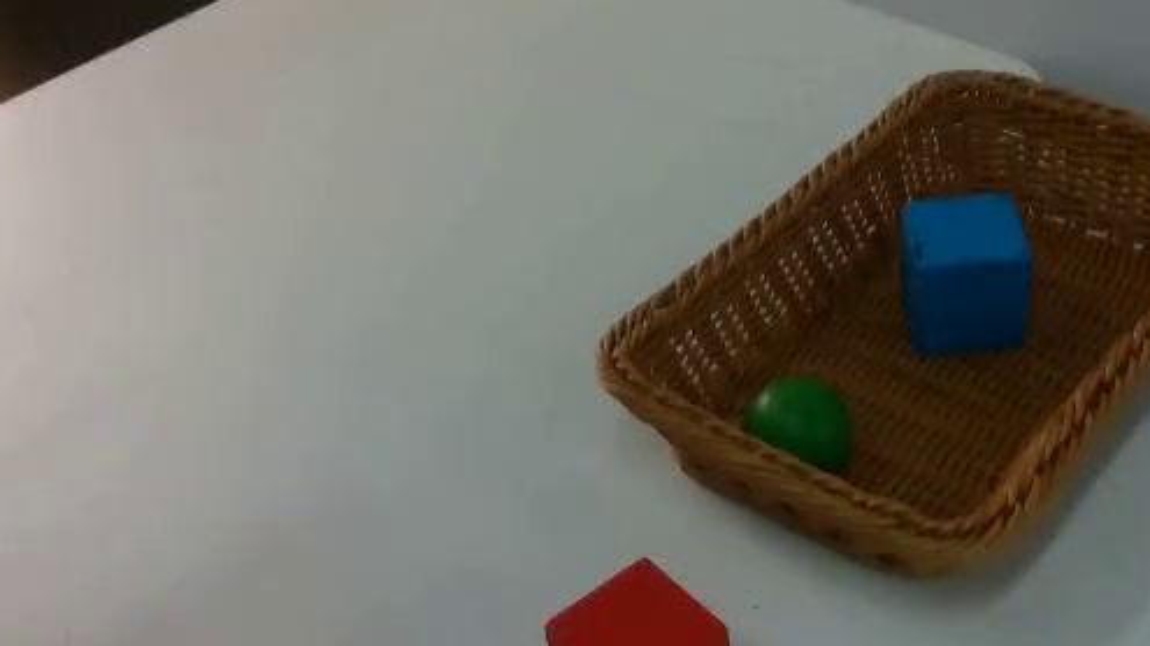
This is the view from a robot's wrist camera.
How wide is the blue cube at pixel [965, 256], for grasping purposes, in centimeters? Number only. 5.6
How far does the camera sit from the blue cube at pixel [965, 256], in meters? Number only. 0.601
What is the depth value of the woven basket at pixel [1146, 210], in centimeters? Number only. 67.5
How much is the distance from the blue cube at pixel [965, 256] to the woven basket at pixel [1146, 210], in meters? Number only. 0.127
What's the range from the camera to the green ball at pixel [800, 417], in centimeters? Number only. 56.5
